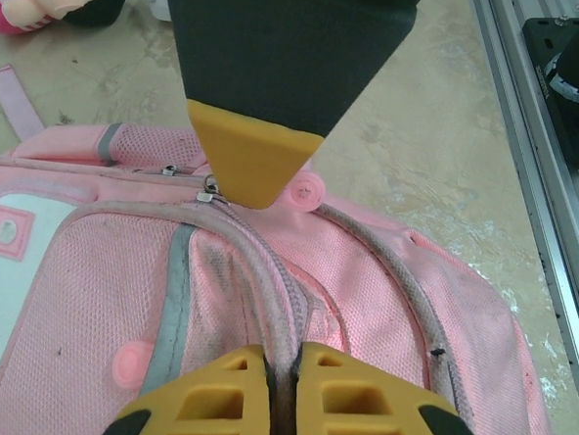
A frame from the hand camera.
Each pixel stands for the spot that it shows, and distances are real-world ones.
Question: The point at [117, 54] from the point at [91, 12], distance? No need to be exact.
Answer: 2in

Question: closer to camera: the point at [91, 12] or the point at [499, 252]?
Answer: the point at [499, 252]

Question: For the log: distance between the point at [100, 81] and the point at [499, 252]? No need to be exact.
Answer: 17in

